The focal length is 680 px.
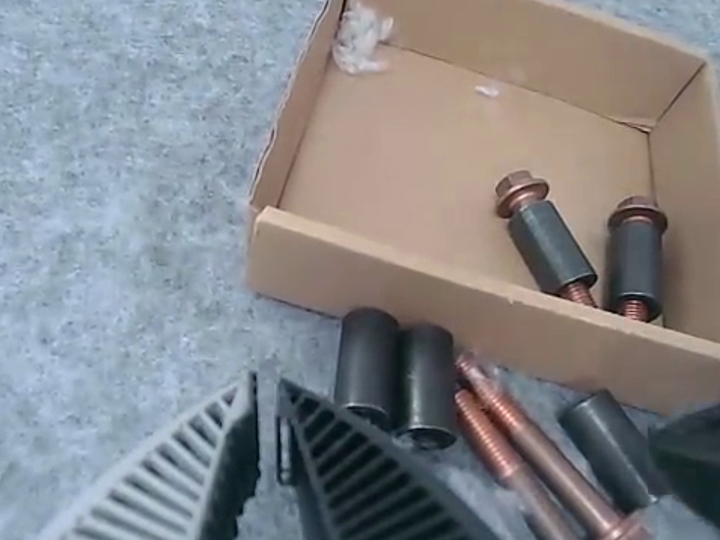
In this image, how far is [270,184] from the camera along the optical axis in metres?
0.22

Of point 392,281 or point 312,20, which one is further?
point 312,20

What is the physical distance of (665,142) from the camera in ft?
1.00

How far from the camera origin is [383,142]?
274 mm

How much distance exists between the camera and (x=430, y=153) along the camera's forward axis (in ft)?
0.91

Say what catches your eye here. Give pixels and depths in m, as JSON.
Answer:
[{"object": "cardboard box", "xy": [440, 290], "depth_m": 0.197}]

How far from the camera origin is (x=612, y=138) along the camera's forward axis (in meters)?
0.31

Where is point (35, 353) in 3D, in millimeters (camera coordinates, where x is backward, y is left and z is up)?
(-194, 94, -24)

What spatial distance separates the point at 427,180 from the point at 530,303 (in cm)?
9.0

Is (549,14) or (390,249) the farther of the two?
(549,14)

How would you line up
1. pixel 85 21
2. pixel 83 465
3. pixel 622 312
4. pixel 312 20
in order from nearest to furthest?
pixel 83 465
pixel 622 312
pixel 85 21
pixel 312 20

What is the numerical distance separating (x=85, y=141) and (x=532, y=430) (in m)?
0.18

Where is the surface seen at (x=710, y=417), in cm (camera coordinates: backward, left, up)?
(-16.6, -8.4, -3.5)

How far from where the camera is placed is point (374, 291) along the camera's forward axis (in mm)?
205

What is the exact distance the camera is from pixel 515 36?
297 mm

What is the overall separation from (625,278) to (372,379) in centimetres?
10.3

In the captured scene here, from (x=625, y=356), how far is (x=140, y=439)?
143mm

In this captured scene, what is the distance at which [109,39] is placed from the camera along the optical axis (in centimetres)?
27.8
